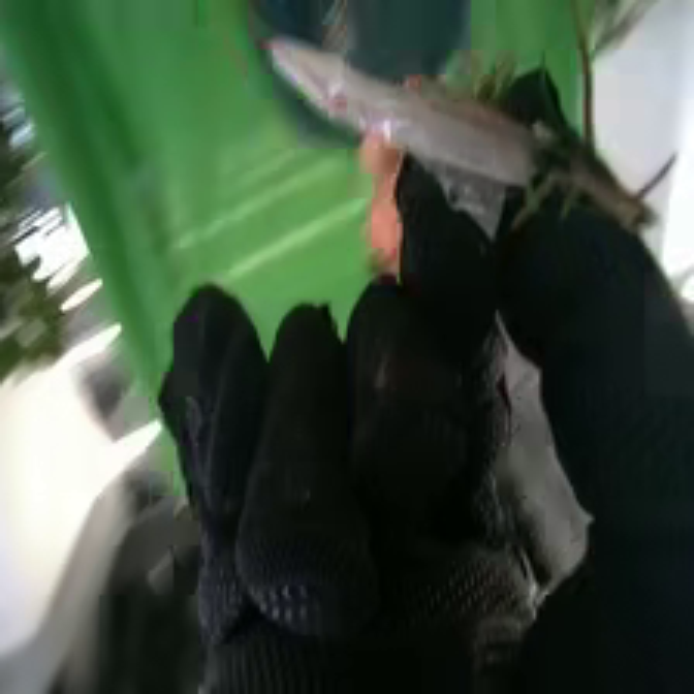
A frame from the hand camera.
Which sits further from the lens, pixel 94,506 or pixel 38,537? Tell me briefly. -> Pixel 94,506, it's more distant.
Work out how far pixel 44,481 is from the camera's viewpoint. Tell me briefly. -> Close to 7 feet.
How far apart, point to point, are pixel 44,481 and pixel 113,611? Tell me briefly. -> Roughly 2 feet in a straight line.
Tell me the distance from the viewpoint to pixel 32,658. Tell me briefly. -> Approximately 7 feet.
